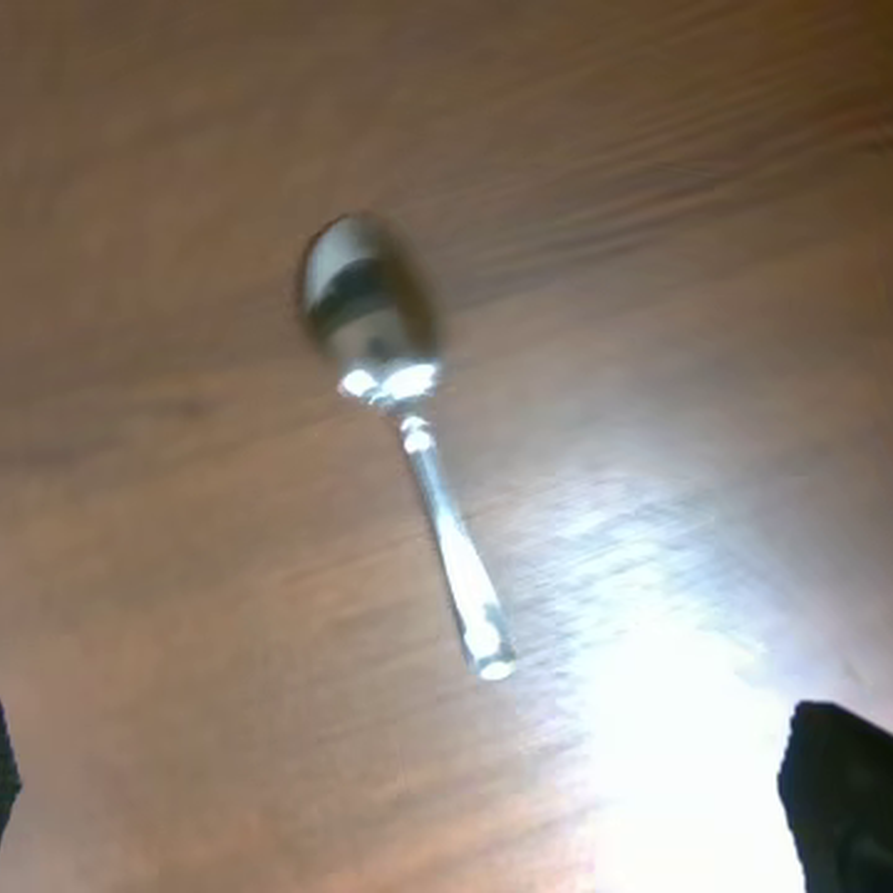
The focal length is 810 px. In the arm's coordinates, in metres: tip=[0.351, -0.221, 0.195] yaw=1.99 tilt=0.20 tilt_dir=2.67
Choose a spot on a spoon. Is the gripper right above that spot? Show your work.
Spoon: pixel (365, 311)
Spot straight below the gripper: (304, 372)
Error right in the image ≈ 0.022 m
Error up in the image ≈ 0.022 m
Image right, in the arm's axes = (cos(yaw), sin(yaw)) = (cos(1.99), sin(1.99)) = (-0.407, 0.913)
Image up, in the arm's axes = (-sin(yaw), cos(yaw)) = (-0.913, -0.407)
Move = error right × image right + error up × image up = 0.022 × (-0.407, 0.913) + 0.022 × (-0.913, -0.407) = (-0.029, 0.011) m
Goal = tip + move = (0.351, -0.221) + (-0.029, 0.011) = (0.322, -0.210) m
Distance to move = √((-0.029)² + 0.011²) = 0.031 m
Lined up (within 0.02 m)? 0.031 ≥ 0.02, so no
